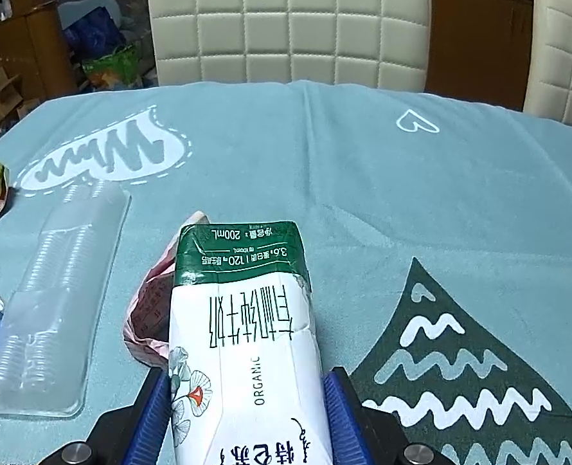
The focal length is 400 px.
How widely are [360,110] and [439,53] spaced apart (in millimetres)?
1549

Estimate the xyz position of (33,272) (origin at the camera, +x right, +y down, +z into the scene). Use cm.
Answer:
(-14.1, 1.9, 18.9)

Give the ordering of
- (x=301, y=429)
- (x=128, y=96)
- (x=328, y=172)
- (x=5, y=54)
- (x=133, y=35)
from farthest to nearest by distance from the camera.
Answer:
(x=133, y=35), (x=5, y=54), (x=128, y=96), (x=328, y=172), (x=301, y=429)

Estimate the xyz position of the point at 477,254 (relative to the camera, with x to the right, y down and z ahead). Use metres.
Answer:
(0.119, 0.010, 0.226)

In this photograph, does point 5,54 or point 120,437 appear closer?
point 120,437

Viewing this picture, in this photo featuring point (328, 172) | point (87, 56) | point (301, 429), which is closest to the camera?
point (301, 429)

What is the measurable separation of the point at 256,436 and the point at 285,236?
0.076 meters

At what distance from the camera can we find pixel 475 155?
323 mm

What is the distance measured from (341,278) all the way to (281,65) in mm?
420

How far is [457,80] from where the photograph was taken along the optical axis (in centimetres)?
166.4

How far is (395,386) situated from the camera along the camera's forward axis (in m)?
0.162

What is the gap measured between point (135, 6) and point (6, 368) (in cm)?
454.8

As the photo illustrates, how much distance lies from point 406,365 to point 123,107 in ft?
1.307

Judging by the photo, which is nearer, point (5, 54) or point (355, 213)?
point (355, 213)

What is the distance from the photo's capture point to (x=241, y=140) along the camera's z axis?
330 mm

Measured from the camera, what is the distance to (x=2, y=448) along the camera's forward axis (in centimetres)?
12.7

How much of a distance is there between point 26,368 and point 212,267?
0.335 ft

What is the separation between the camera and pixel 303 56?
52.6cm

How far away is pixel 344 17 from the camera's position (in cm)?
48.6

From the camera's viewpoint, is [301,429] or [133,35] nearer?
[301,429]

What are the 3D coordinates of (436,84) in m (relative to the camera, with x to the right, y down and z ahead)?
(0.717, -0.711, 1.695)

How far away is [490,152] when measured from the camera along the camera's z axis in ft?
1.082

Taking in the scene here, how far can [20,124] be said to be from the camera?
419 mm
